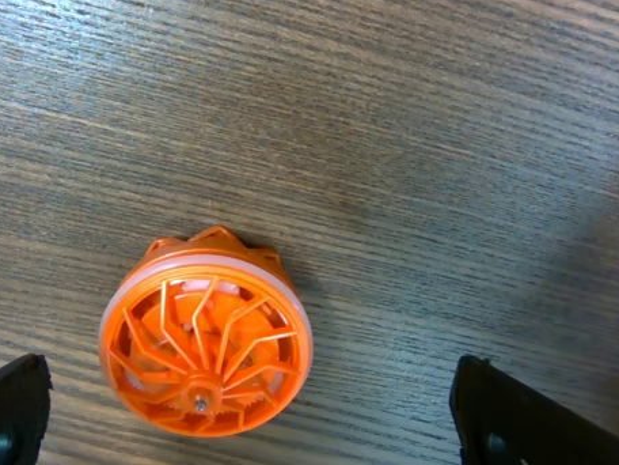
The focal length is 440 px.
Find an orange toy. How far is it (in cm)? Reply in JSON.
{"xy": [205, 335], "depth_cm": 10.1}
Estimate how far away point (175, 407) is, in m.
0.108
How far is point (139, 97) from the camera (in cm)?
10.8
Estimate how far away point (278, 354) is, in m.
0.107
